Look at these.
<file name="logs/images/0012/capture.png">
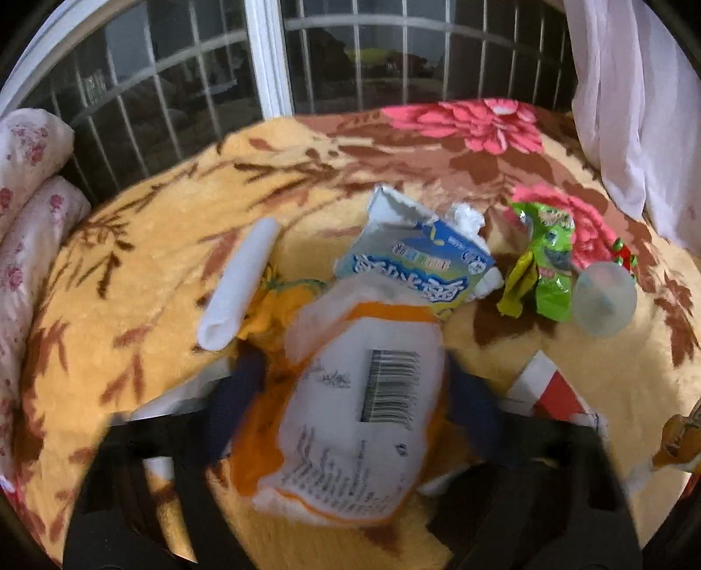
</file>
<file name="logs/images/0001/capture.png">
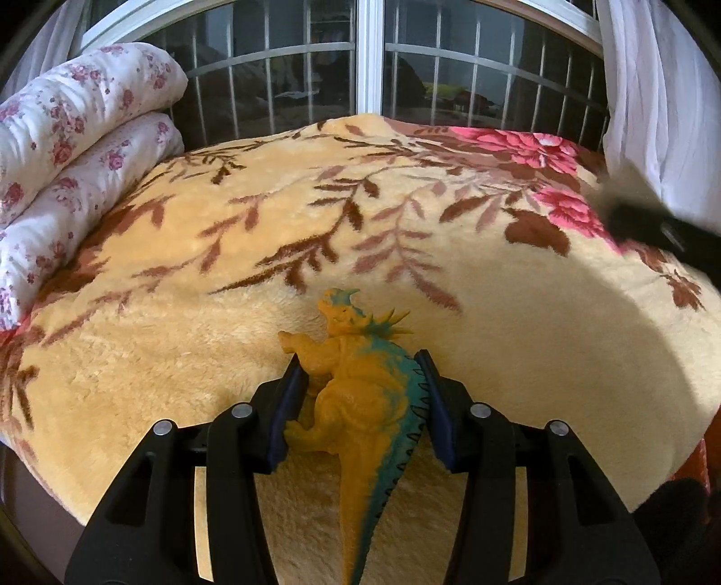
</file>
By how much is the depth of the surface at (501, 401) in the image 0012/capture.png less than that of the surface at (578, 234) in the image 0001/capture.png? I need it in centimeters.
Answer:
19.6 centimeters
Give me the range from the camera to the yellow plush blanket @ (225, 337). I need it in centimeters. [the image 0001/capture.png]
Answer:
13.7 centimeters
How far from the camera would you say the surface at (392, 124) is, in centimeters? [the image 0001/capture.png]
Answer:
51.5 centimeters
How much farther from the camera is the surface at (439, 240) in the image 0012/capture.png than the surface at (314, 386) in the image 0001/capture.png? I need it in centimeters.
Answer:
2.5 centimeters
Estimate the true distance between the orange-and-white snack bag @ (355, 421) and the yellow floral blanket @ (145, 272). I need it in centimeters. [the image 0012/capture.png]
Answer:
25.9 centimeters
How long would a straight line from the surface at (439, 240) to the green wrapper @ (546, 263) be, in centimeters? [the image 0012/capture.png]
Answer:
9.8 centimeters
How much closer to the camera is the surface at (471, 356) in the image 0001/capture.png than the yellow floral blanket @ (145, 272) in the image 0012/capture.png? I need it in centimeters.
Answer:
8.9 centimeters
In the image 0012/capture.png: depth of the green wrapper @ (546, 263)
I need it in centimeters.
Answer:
15.6 centimeters
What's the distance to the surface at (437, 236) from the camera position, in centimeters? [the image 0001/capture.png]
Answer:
24.8 centimeters
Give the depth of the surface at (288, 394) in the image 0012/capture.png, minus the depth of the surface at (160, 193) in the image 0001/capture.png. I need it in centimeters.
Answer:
-19.8 centimeters
